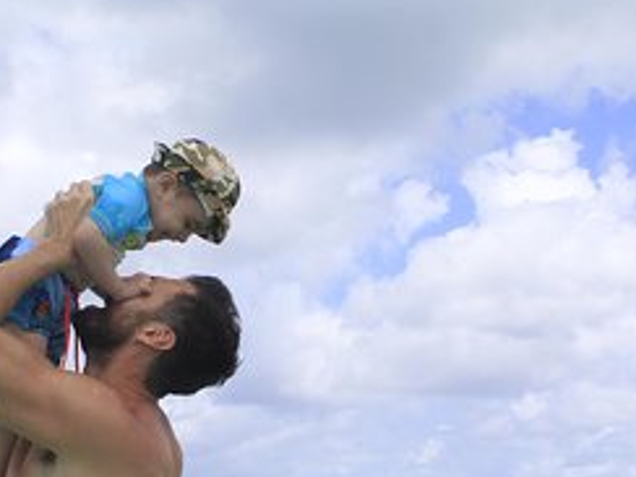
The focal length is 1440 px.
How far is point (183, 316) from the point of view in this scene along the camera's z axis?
441 centimetres

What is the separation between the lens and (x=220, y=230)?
4.83 metres

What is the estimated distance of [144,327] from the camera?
4.43 metres

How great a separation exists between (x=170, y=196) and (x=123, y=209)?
258 mm

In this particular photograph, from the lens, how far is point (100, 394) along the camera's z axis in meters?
4.23

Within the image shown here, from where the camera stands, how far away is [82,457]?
4.18 metres

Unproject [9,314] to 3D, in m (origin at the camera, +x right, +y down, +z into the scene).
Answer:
(-0.90, 0.22, 4.18)

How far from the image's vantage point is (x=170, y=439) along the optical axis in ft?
15.0

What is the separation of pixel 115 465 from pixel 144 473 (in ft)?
0.35

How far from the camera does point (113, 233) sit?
4444mm

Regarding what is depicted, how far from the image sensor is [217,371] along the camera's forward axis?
445cm

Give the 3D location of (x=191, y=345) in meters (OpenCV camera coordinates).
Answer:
(-0.39, 0.33, 4.43)

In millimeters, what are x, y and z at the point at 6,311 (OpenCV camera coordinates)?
(-880, 207, 4044)

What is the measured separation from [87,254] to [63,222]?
13 cm

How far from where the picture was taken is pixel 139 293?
4471 mm
